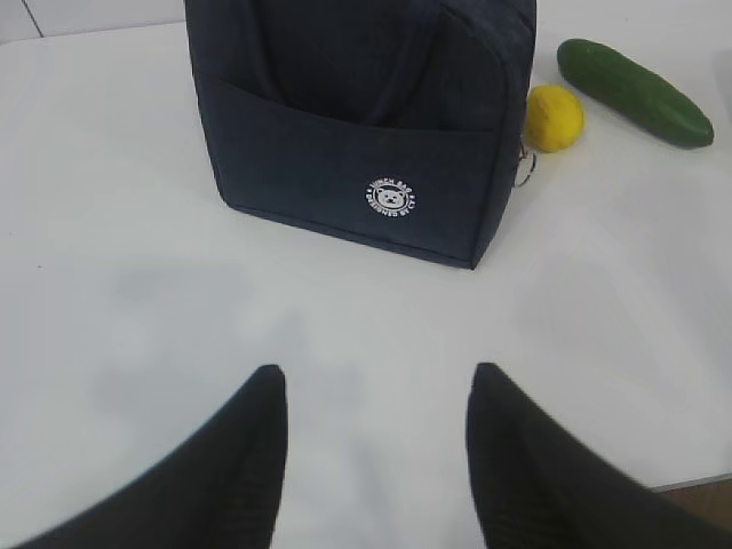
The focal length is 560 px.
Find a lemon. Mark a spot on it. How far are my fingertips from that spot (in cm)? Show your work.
Where the fingertips would meet: at (376, 404), depth: about 12.0 cm
Lemon: at (554, 117), depth: about 48.4 cm
Ahead = object depth - fingertip depth = 48.4 - 12.0 = 36.4 cm
Right of the fingertips: about 15.9 cm
Down from the fingertips: about -15.0 cm
Straight-line distance = sqrt(ahead^2 + right^2 + down^2) = sqrt(36.4^2 + 15.9^2 + (-15.0)^2) = 42.5 cm
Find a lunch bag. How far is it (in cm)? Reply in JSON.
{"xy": [355, 114], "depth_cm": 35.2}
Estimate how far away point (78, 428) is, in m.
0.363
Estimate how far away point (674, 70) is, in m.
0.576
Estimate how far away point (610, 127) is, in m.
0.525
